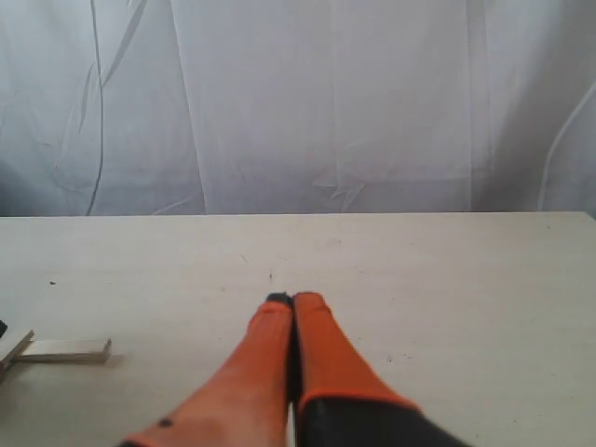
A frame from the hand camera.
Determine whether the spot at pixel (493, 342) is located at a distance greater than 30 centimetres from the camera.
yep
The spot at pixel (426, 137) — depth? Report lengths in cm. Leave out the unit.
77.8
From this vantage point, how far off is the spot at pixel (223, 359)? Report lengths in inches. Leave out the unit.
17.1
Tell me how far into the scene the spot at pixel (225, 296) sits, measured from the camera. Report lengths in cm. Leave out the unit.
53.3
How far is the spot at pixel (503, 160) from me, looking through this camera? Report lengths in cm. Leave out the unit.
77.8
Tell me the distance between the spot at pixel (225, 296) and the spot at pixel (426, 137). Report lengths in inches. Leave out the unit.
17.6
